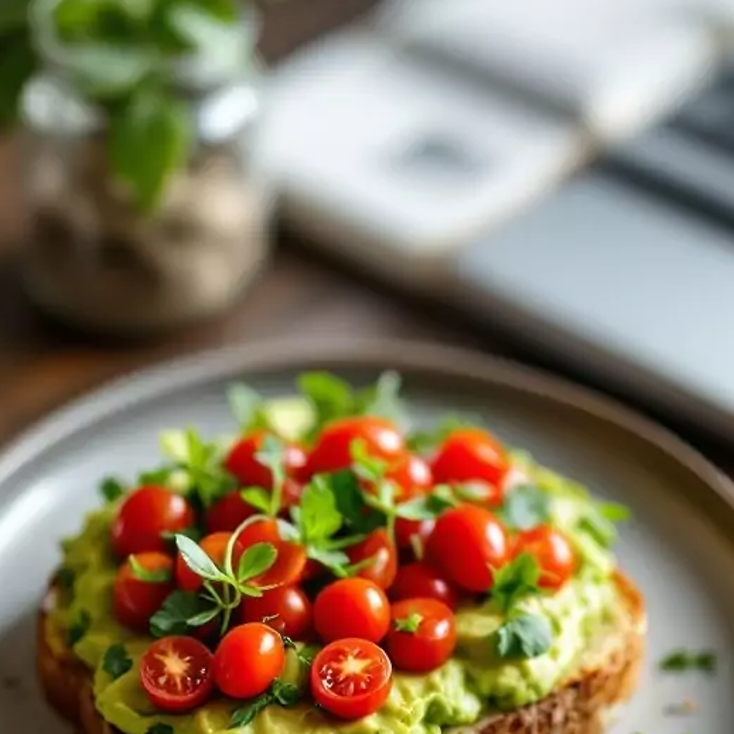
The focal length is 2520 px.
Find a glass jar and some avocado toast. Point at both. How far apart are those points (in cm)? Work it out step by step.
Glass jar: pixel (126, 238), depth: about 68.8 cm
Avocado toast: pixel (334, 631), depth: about 55.9 cm
Gap in the image plane: about 11.9 cm
Depth gap = 68.8 - 55.9 = 12.9 cm
Straight-line distance = sqrt(gap in the image plane^2 + depth gap^2) = sqrt(11.9^2 + 12.9^2) = 17.6 cm
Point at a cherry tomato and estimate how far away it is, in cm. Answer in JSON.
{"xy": [348, 436], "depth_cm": 60.2}
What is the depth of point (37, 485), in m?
0.655
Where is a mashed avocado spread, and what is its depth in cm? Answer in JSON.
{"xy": [314, 727], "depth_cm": 54.9}
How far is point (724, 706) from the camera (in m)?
0.597
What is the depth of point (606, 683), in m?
0.585
